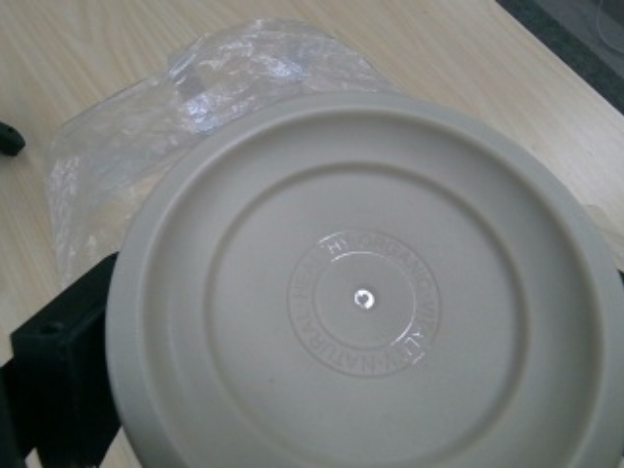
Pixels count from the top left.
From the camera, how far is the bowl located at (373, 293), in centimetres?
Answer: 7.5
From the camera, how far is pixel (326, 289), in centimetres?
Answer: 7.5
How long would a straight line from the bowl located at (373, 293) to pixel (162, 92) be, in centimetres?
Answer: 13.1
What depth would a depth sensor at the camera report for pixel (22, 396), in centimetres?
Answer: 6.2
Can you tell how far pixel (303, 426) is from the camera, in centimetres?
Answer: 6.6
